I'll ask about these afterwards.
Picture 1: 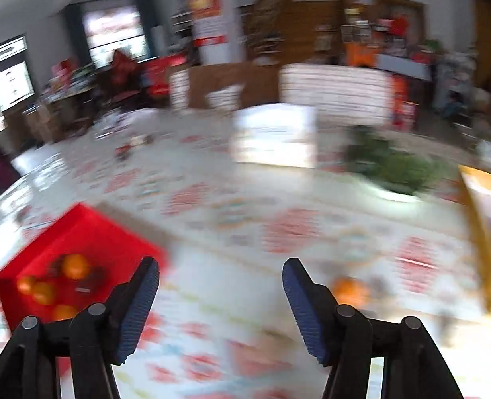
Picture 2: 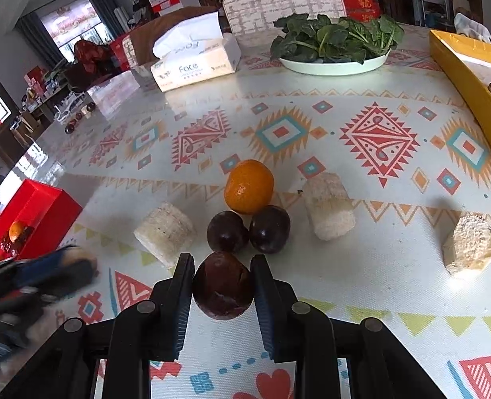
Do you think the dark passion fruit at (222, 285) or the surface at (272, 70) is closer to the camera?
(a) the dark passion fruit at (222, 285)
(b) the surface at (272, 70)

a

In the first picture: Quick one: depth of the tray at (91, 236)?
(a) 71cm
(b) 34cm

b

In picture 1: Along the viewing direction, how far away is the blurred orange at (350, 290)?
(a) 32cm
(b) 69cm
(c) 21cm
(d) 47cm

c

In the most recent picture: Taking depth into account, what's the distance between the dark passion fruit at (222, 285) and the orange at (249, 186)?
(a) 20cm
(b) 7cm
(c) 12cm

b

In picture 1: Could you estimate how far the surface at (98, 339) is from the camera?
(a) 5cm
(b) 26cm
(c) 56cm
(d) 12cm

a

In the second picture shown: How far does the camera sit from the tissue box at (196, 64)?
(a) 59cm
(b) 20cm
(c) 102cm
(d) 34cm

d

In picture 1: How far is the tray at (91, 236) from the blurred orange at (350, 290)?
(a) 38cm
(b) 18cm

a

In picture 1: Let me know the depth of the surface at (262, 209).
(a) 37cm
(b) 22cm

a

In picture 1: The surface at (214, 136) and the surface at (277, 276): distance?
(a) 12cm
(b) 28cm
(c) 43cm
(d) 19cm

c

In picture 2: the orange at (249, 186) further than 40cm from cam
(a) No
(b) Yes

a

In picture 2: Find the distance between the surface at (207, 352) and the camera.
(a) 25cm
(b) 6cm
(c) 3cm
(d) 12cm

d

